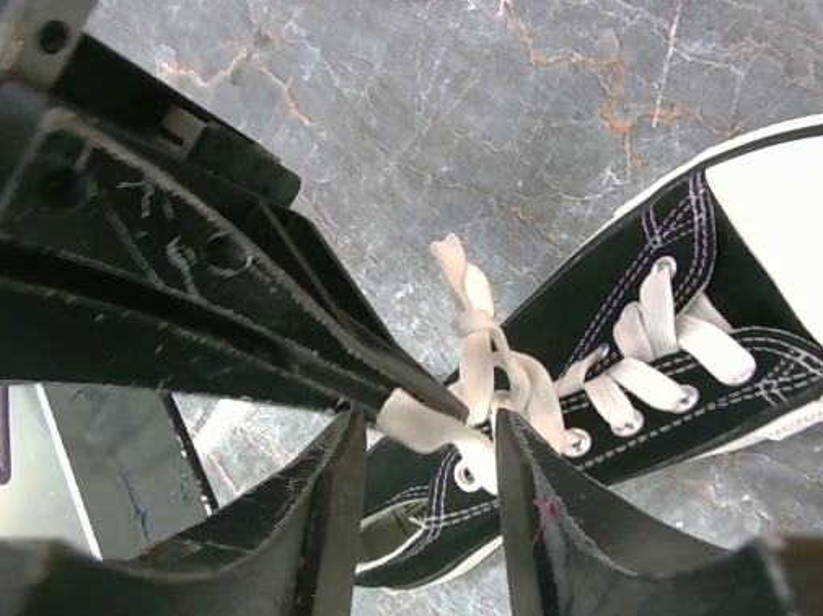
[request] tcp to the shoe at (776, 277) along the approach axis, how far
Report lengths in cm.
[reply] Approx. 4.3 cm.
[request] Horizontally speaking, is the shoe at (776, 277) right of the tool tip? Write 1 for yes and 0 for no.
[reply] 1
